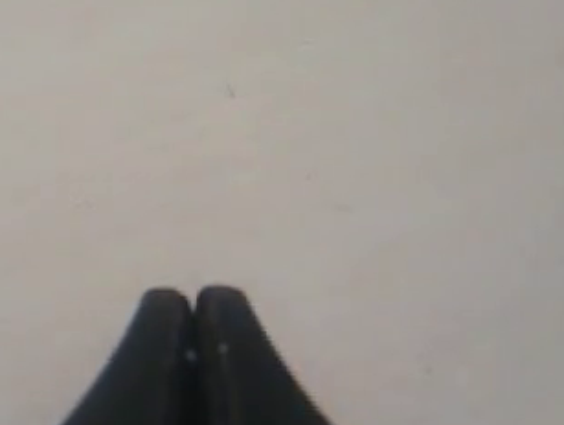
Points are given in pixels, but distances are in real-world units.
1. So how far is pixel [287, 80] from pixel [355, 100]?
Approx. 3.4cm.
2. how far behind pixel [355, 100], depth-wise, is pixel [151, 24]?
Approx. 6.7cm.
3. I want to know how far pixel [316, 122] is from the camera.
Approx. 36.4cm.
